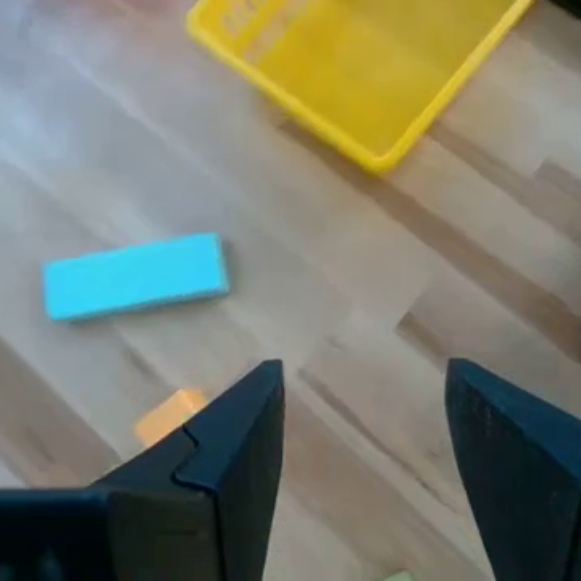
| the orange block at (184,401) from gripper fingertips | 14.2 cm |
| fingertips to the teal block at (137,276) | 17.8 cm |
